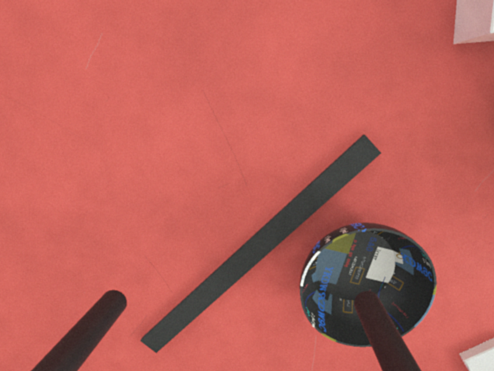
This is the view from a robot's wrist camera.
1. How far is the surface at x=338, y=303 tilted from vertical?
about 41°
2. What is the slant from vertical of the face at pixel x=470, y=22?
about 0°
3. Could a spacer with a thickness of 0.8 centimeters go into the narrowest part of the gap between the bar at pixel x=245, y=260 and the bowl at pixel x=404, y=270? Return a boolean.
true
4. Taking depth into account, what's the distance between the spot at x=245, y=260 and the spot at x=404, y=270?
about 11.0 centimeters
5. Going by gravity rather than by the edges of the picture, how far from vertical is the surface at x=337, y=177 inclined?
about 90°
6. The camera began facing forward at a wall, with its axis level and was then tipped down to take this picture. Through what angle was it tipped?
about 74°
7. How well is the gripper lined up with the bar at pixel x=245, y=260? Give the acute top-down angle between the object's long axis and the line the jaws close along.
about 44°
